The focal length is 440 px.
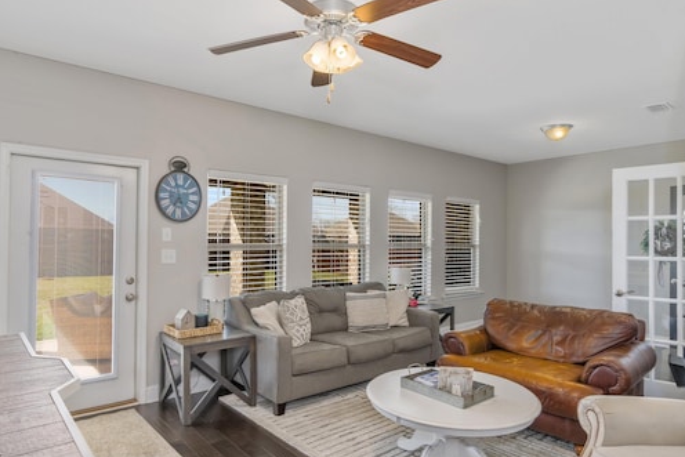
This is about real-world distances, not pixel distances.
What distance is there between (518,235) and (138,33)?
628 centimetres

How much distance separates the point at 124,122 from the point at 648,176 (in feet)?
14.8

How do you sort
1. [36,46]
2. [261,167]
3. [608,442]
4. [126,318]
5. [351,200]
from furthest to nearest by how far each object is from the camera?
[351,200]
[261,167]
[126,318]
[36,46]
[608,442]

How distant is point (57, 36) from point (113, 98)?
0.68 m

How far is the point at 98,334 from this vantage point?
135 inches

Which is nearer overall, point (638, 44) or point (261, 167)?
point (638, 44)

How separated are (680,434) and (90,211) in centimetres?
395

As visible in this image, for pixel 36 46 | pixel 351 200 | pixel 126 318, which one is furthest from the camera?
pixel 351 200

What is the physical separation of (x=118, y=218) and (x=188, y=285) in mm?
813

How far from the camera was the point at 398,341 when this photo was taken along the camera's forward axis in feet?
13.6

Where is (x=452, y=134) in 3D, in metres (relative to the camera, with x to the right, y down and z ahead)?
(1.36, -1.16, 5.55)

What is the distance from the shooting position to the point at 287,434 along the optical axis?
9.92ft

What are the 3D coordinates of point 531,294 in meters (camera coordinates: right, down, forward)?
(3.04, 1.08, 7.11)

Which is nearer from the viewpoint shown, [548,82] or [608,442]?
[608,442]

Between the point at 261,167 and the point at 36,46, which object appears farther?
the point at 261,167

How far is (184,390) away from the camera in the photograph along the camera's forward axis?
3.13 m

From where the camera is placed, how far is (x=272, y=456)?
107 inches

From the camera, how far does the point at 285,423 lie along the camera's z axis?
3205 millimetres

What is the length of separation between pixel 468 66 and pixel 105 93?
286 cm

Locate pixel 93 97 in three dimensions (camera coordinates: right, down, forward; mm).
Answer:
(-1957, -1024, 3418)

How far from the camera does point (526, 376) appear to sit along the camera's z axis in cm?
303

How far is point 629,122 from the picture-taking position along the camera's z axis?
491cm

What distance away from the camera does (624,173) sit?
4.12 m
